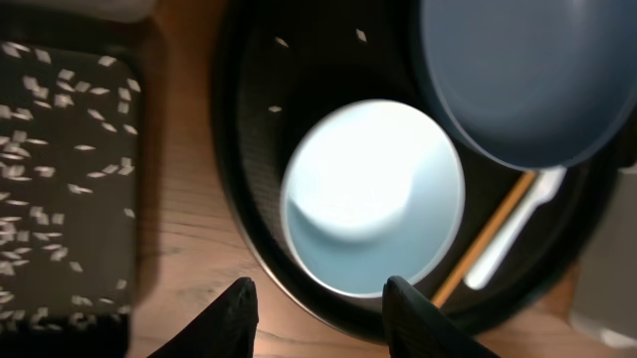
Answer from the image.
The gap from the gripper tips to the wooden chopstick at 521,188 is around 0.255 meters.
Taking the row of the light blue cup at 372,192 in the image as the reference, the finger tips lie below it.
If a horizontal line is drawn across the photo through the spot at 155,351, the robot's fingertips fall above it.
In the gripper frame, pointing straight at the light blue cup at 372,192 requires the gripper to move down.
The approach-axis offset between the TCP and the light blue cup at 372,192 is 0.141 meters.
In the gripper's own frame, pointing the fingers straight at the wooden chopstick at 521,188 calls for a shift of 0.175 meters right and 0.057 meters down.
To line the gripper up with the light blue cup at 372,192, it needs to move 0.039 meters right.
